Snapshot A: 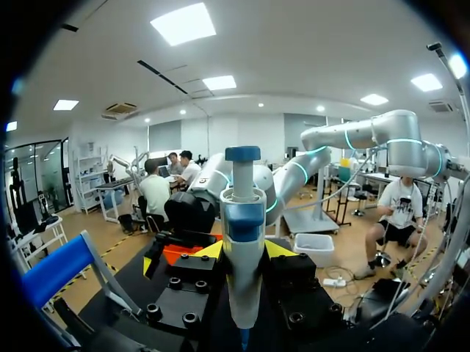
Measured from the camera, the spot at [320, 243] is 1.54 metres away.
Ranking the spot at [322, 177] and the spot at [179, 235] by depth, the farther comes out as the spot at [322, 177].
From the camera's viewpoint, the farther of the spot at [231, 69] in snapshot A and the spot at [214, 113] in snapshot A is the spot at [214, 113] in snapshot A.
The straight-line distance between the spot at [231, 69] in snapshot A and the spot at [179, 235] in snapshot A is 2.78 metres.
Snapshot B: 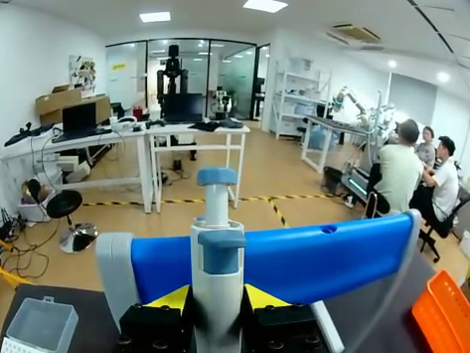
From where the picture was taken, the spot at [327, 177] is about 2.44 metres away.
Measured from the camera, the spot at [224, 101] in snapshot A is 3.69 metres away.
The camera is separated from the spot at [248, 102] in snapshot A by 3.87 metres.
